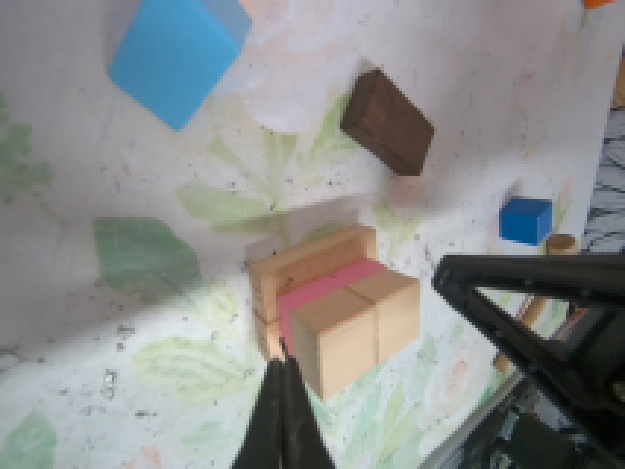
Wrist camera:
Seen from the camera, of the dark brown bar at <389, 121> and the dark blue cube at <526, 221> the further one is the dark blue cube.
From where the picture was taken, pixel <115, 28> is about 8.1 cm away.
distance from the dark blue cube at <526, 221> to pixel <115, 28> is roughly 32.8 cm
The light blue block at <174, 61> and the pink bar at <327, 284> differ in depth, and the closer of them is the light blue block.
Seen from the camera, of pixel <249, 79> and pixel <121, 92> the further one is pixel <249, 79>.
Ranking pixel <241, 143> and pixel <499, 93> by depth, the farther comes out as pixel <499, 93>.
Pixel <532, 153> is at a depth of 29.8 cm.
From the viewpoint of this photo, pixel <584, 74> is 33.6 cm away.
